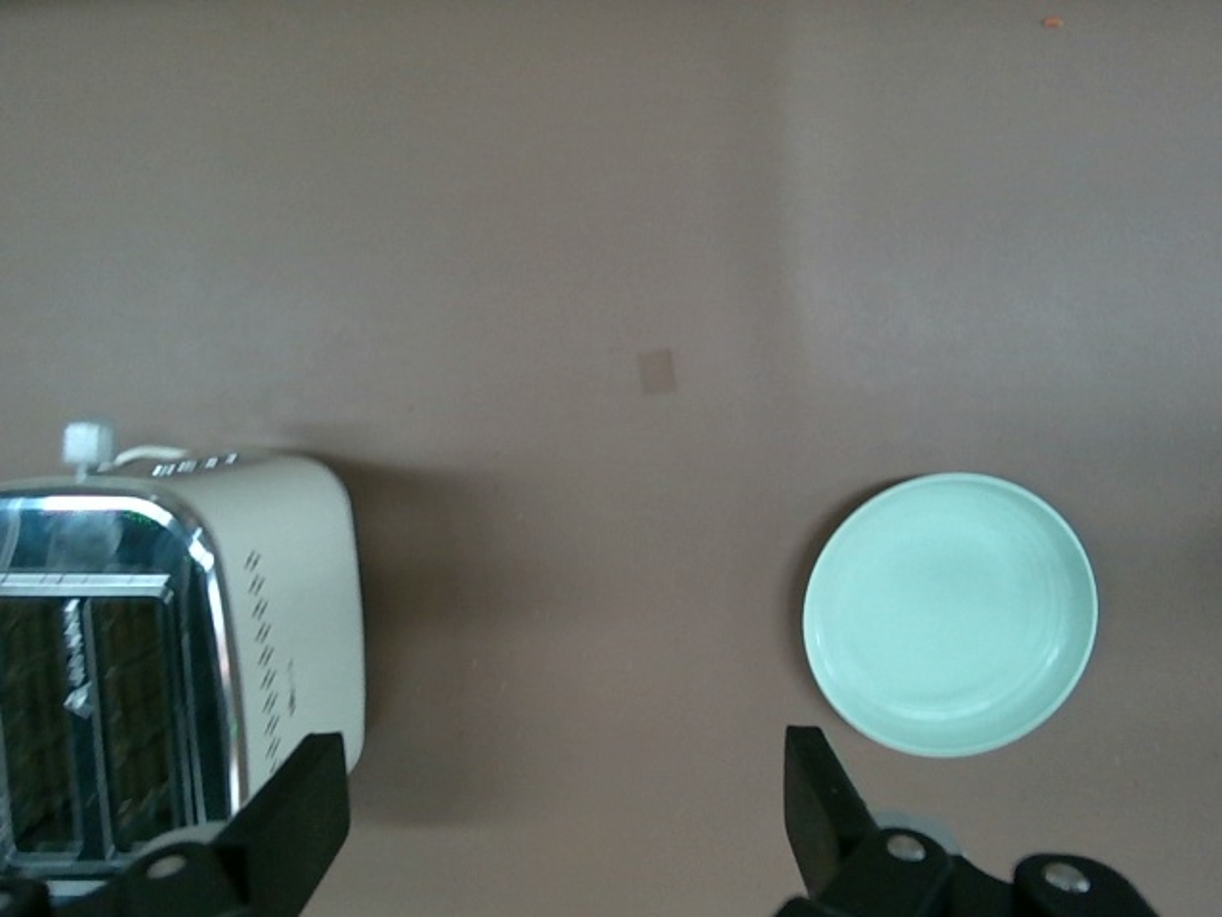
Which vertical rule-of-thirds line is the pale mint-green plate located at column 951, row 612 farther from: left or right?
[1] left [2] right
1
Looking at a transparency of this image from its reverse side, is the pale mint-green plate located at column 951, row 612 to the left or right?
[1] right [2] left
2
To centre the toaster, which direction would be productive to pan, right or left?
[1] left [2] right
1
